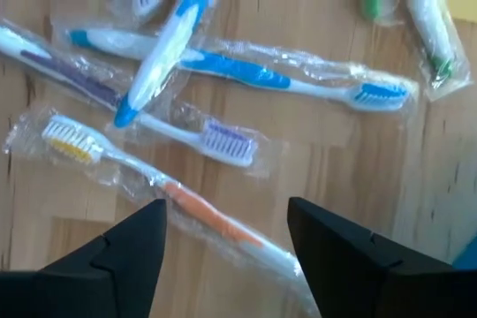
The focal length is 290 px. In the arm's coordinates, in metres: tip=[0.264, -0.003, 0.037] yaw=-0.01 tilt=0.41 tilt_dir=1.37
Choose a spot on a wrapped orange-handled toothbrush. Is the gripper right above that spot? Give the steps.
Wrapped orange-handled toothbrush: at (204, 215)
Going straight down, the gripper lands at: (219, 196)
Offset right in the picture ≈ -0.007 m
Offset up in the picture ≈ -0.010 m
Picture right, in the arm's axes = (cos(yaw), sin(yaw)) = (cos(-0.01), sin(-0.01)) = (1.000, -0.010)
Picture up, in the arm's axes = (-sin(yaw), cos(yaw)) = (0.010, 1.000)
Move = offset right × picture right + offset up × picture up = -0.007 × (1.000, -0.010) + (-0.010) × (0.010, 1.000) = (-0.007, -0.010) m
Target = tip + move = (0.264, -0.003) + (-0.007, -0.010) = (0.257, -0.013) m
Distance to move = √((-0.007)² + (-0.010)²) = 0.012 m
Lined up (within 0.02 m)? 0.012 < 0.02, so yes
